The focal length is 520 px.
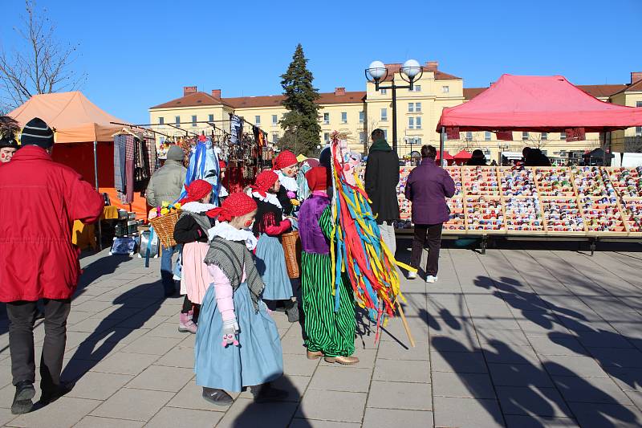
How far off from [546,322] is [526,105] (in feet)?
19.9

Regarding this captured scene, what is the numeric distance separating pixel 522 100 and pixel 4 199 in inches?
375

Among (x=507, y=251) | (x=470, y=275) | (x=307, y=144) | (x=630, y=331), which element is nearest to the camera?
(x=630, y=331)

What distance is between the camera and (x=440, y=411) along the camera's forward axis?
3.57 m

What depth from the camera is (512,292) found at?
6.75m

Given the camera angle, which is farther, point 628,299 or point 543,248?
point 543,248

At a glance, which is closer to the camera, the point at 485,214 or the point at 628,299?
the point at 628,299

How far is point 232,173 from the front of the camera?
1391cm

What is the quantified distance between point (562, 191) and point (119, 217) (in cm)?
920

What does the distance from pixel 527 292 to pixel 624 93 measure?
6853 centimetres

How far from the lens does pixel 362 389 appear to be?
3.96 metres

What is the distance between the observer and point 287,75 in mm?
61562

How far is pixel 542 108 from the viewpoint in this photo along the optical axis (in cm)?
1025

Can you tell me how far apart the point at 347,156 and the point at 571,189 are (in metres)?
7.18

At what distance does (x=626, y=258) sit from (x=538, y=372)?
603 cm

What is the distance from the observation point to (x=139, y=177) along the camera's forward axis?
39.8 ft

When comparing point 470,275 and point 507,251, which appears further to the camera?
point 507,251

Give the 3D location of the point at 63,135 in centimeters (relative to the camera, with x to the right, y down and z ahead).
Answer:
(-616, -188, 1258)

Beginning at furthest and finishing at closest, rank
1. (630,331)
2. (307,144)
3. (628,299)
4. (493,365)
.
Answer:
(307,144), (628,299), (630,331), (493,365)

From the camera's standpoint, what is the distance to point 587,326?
539 centimetres

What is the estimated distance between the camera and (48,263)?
3.64 meters

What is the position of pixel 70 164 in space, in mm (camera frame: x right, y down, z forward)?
(-7515, -1491, 15727)

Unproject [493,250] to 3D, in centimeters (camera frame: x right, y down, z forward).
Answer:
(326, 68, 995)
